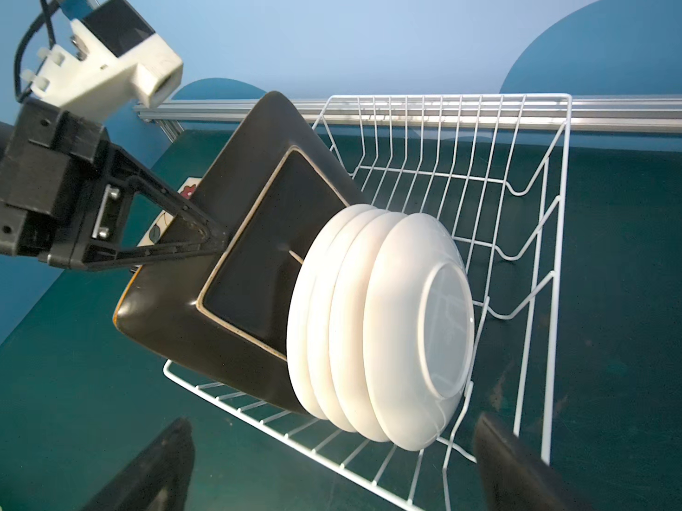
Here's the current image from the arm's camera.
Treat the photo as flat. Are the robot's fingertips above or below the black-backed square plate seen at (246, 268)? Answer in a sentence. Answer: The robot's fingertips appear below the black-backed square plate seen at (246, 268) in the photo.
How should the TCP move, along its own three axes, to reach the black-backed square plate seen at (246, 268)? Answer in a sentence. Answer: In the end effector's own frame, reaching the black-backed square plate seen at (246, 268) takes a move of 5.7 centimetres to the left, 2.7 centimetres down and 14.2 centimetres forward.
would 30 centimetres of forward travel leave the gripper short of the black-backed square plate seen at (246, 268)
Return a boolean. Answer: false
